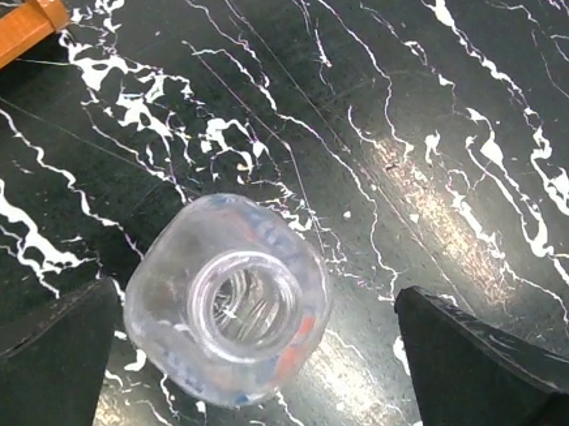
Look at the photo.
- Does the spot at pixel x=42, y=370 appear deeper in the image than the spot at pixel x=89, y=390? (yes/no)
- no
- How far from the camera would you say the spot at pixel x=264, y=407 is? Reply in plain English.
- Somewhere near 316 millimetres.
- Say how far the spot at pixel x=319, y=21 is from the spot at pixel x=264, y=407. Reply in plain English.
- The distance is about 261 millimetres.
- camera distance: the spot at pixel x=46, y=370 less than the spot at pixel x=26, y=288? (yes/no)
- yes
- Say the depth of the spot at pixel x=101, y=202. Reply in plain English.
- It's about 308 millimetres away.
